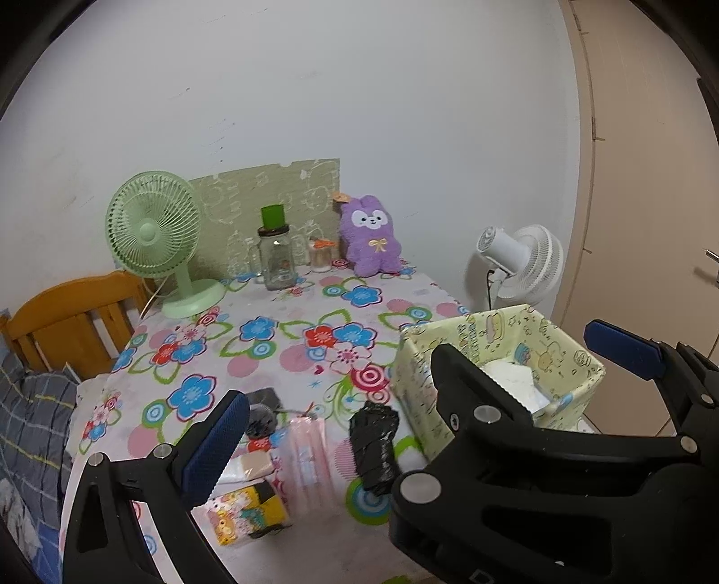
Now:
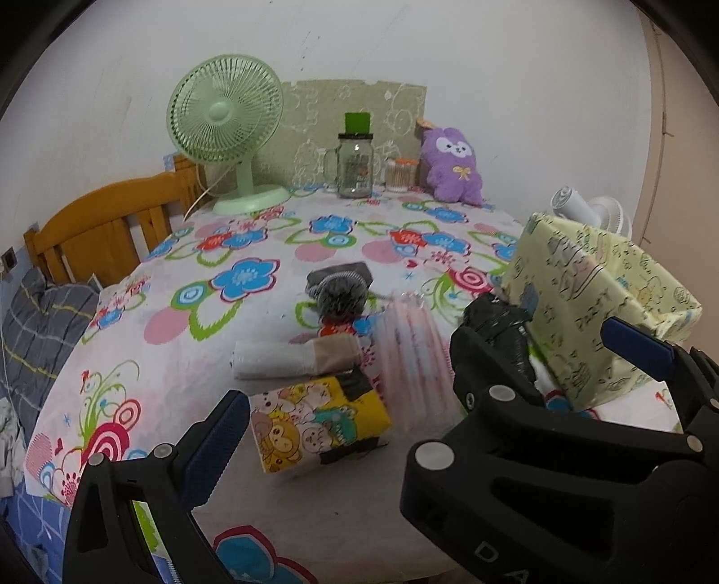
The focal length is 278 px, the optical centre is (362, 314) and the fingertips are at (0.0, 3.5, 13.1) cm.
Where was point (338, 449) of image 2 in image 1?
[257, 531]
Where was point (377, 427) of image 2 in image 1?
[277, 519]
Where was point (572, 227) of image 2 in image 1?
[450, 325]
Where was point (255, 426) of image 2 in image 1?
[210, 519]
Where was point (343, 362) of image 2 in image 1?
[260, 473]
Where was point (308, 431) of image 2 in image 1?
[239, 522]
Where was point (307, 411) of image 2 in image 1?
[238, 510]
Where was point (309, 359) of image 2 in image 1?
[238, 473]
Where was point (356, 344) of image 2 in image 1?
[267, 460]
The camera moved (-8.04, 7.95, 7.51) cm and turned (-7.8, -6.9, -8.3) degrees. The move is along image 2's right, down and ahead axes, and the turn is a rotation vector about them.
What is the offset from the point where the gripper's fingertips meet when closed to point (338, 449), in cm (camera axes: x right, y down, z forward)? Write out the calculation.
Same point in image 1: (257, 531)
Lens distortion: too large to triangulate
Depth by eye ≈ 13.3 cm
Right of the camera ≈ -1.3 cm
Down from the camera ≈ 7.1 cm
From the fingertips = (right, down, depth) - fingertips = (-1.3, 7.1, 13.3) - (0.0, 3.5, 13.1) = (-1.3, 3.6, 0.2) cm
Would the fingertips close on that exact spot? no
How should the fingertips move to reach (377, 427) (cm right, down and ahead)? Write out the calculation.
Same point in image 1: (277, 519)
Lens distortion: too large to triangulate
Depth by eye ≈ 14.0 cm
Right of the camera ≈ 0.8 cm
Down from the camera ≈ 6.1 cm
From the fingertips = (right, down, depth) - fingertips = (0.8, 6.1, 14.0) - (0.0, 3.5, 13.1) = (0.8, 2.6, 0.9) cm
Would the fingertips close on that exact spot? no
